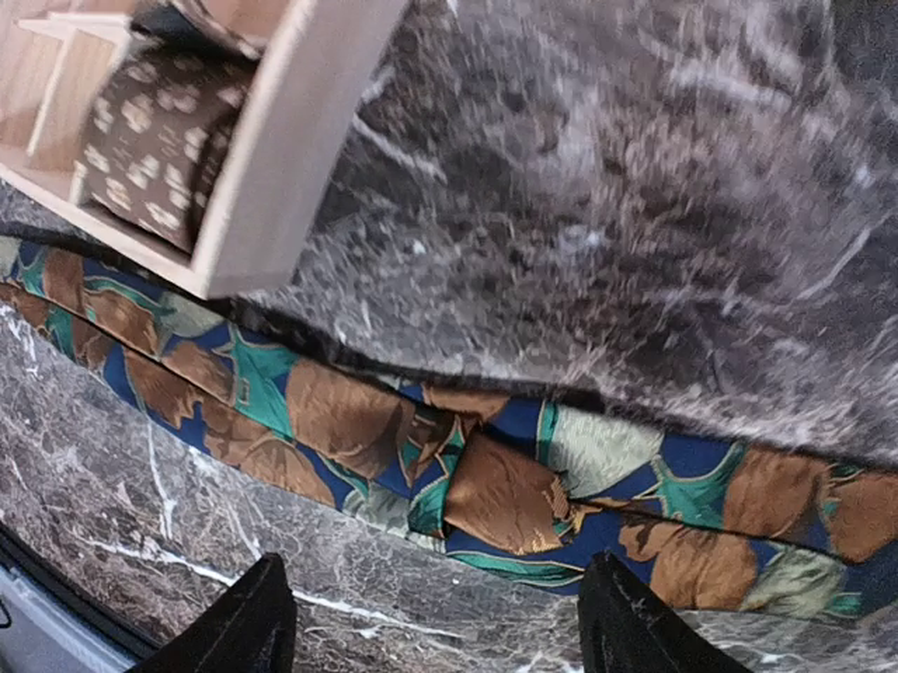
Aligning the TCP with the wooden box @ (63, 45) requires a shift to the left.
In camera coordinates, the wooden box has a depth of 6 inches.
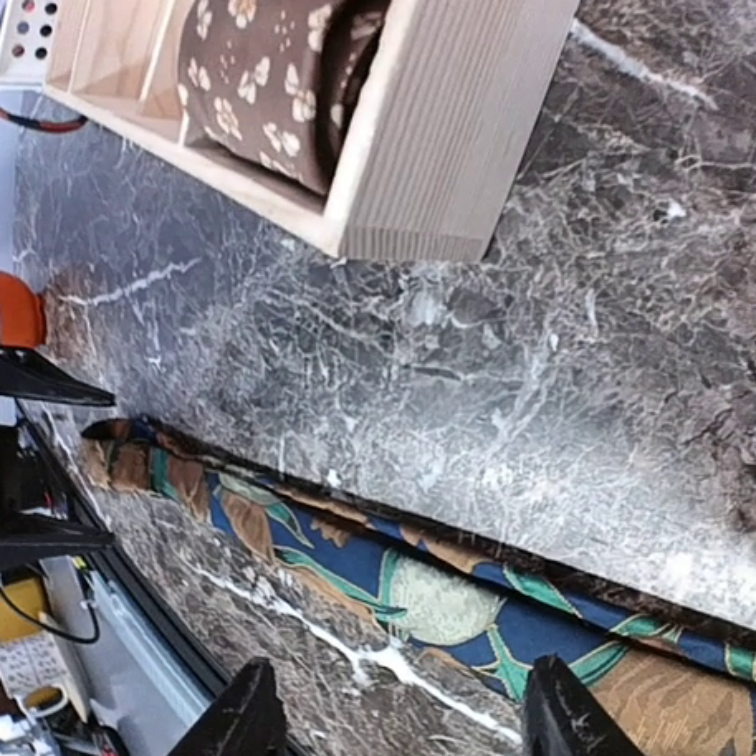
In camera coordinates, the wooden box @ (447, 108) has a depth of 4 inches.
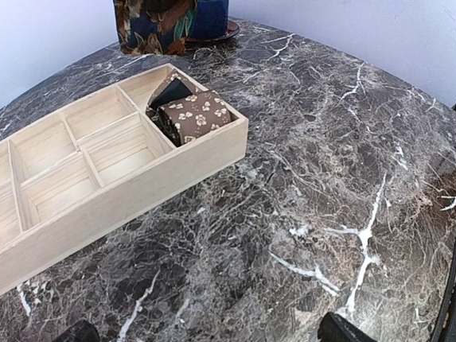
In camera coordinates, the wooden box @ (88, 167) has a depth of 10 inches.
